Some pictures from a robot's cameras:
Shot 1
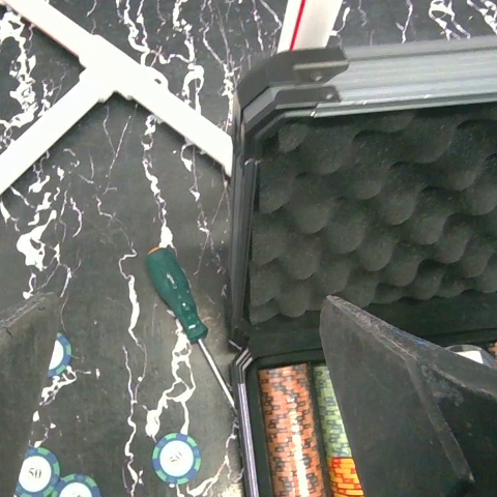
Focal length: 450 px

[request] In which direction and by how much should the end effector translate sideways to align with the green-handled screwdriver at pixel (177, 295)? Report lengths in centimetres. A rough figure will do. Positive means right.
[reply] -1
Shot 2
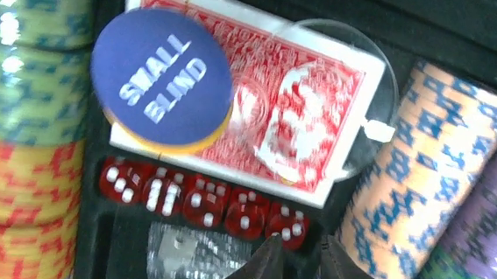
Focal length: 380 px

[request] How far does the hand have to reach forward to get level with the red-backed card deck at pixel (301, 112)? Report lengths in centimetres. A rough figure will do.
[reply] 3
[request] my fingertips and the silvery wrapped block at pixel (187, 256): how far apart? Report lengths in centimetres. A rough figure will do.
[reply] 8
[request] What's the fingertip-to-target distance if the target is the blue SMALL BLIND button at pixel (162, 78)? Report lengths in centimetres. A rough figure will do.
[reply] 8
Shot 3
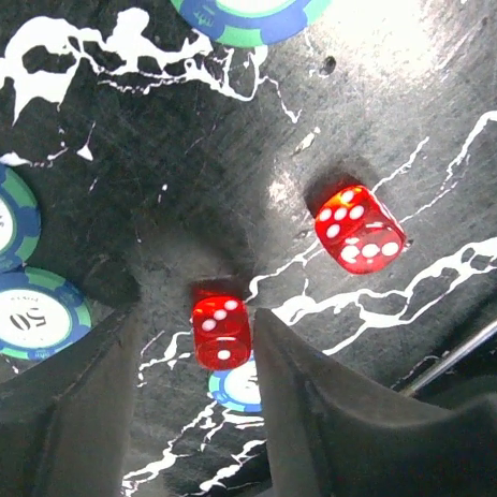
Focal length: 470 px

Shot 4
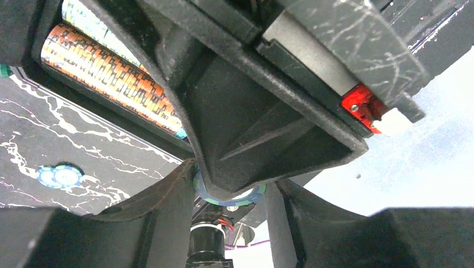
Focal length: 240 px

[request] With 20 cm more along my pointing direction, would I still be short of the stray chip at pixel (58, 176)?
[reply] no
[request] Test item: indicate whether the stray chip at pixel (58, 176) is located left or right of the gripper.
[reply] left
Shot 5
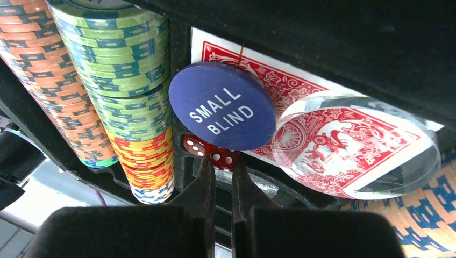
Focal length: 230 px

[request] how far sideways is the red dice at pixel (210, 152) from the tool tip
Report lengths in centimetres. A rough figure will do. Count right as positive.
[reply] -1
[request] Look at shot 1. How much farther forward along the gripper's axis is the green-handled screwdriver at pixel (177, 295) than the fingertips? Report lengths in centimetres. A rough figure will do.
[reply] 14
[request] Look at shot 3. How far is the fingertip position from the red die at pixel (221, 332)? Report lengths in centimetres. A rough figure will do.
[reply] 1
